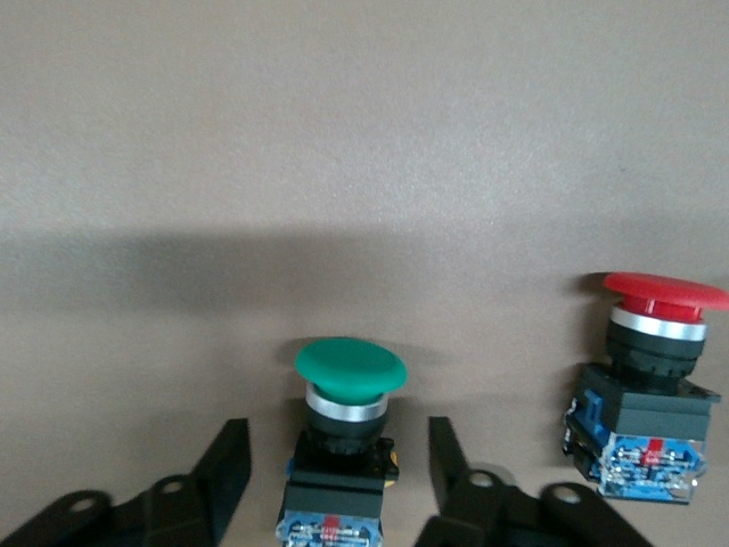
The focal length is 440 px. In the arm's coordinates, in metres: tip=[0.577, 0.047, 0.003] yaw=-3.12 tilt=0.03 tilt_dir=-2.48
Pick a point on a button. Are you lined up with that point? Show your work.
Button: at (347, 433)
Spot straight below the gripper: (338, 435)
Offset right in the image ≈ 0.003 m
Offset up in the image ≈ 0.010 m
Image right, in the arm's axes = (cos(yaw), sin(yaw)) = (cos(-3.12), sin(-3.12)) = (-1.000, -0.022)
Image up, in the arm's axes = (-sin(yaw), cos(yaw)) = (0.022, -1.000)
Move = offset right · image right + offset up · image up = 0.003 · (-1.000, -0.022) + 0.010 · (0.022, -1.000) = (-0.003, -0.010) m
New position = tip + move = (0.577, 0.047) + (-0.003, -0.010) = (0.574, 0.037) m
Length of the move = √((-0.003)² + (-0.010)²) = 0.010 m
Lined up (within 0.02 m)? 0.010 < 0.02, so yes
